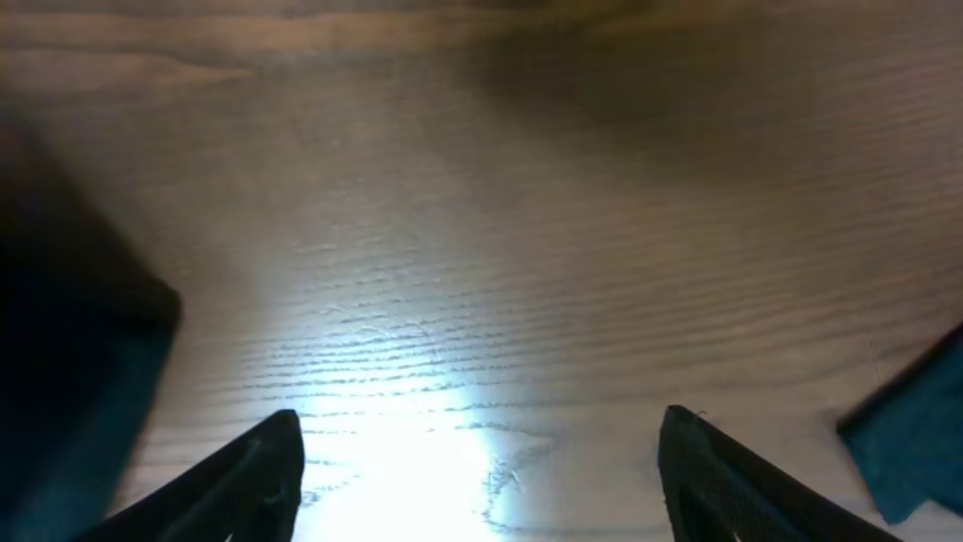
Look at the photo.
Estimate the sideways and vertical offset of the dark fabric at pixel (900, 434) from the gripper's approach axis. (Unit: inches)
Right: 7.8 inches and down: 3.7 inches

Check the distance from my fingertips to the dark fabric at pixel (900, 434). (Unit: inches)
About 9.6 inches

